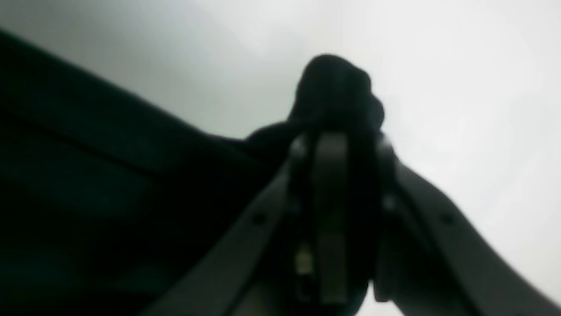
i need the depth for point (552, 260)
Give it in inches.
~22.4 inches.
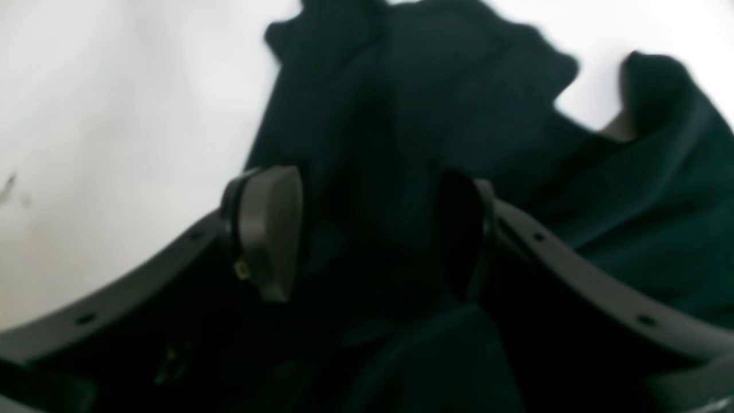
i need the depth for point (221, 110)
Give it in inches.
~6.3 inches.
